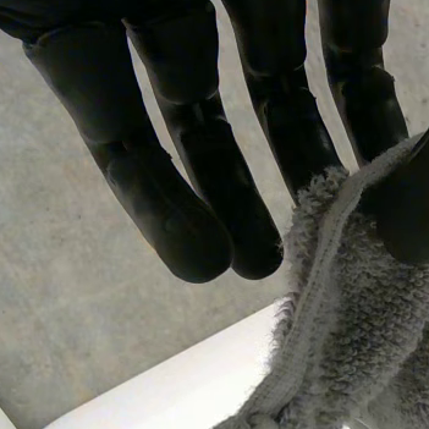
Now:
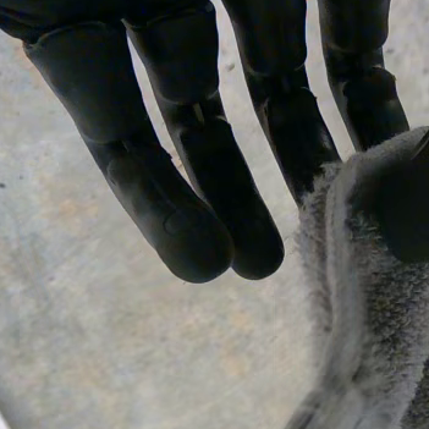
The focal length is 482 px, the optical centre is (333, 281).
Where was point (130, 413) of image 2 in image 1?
[45, 288]
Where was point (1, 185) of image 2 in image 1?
out of view
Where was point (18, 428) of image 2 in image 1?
out of view
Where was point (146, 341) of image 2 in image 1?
[59, 218]
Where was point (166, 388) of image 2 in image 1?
[82, 265]
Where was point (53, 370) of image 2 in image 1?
out of view
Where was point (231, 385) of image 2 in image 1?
[148, 265]
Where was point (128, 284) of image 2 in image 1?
[39, 157]
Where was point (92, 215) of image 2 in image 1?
out of view
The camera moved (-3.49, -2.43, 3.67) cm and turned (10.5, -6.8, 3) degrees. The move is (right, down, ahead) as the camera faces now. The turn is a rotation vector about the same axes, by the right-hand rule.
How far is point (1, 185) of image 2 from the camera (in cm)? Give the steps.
Same point in image 1: out of view, so can't triangulate
Depth by eye ≈ 53.3 cm
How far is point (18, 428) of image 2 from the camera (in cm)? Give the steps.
Same point in image 1: out of view, so can't triangulate
Depth by eye ≈ 55.6 cm
